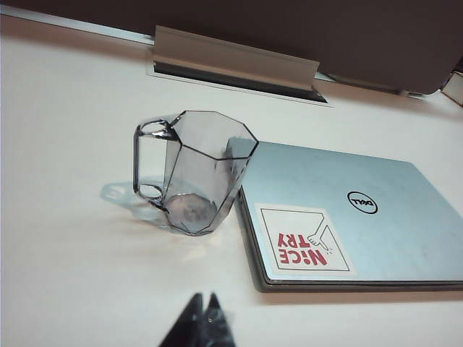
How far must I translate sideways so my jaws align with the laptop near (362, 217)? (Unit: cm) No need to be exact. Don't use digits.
right by fifteen centimetres
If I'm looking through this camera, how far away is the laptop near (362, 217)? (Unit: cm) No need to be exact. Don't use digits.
thirty-nine centimetres
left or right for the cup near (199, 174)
left
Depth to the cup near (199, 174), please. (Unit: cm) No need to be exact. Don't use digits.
twenty-seven centimetres
